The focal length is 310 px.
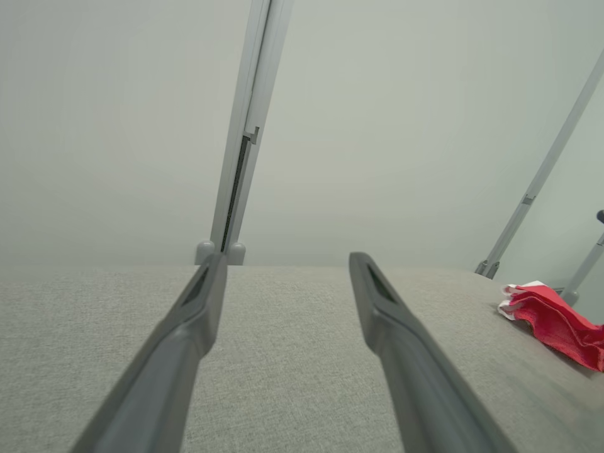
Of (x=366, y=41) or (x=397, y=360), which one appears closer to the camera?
(x=397, y=360)

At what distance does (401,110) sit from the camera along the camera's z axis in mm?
751

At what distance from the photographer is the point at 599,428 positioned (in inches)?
10.91

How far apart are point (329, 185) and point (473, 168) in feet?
1.608

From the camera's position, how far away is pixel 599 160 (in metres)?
1.020

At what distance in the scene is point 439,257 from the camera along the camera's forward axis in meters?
1.058

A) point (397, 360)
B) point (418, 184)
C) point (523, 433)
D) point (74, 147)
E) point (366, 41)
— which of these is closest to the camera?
point (397, 360)

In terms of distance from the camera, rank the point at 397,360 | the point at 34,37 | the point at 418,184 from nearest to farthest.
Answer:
1. the point at 397,360
2. the point at 34,37
3. the point at 418,184

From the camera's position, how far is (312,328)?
303 mm

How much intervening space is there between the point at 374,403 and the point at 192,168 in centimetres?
52.1

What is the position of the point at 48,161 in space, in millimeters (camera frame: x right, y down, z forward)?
(-419, -108, 493)

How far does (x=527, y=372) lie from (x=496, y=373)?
0.046m

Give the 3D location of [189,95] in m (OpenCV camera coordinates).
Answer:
(-0.198, -0.232, 0.548)

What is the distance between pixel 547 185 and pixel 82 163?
140.6cm

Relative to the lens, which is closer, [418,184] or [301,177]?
[301,177]

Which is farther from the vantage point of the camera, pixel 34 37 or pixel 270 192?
pixel 270 192

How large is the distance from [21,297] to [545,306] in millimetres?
588

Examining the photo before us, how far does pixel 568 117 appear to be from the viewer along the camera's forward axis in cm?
103.1

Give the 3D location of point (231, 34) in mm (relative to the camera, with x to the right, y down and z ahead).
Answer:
(-121, -333, 539)

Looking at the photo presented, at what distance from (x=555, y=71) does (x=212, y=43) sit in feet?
3.244

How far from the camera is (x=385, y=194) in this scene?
2.761 ft

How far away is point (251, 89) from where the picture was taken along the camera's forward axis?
0.599m

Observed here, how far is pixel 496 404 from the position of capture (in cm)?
26.9
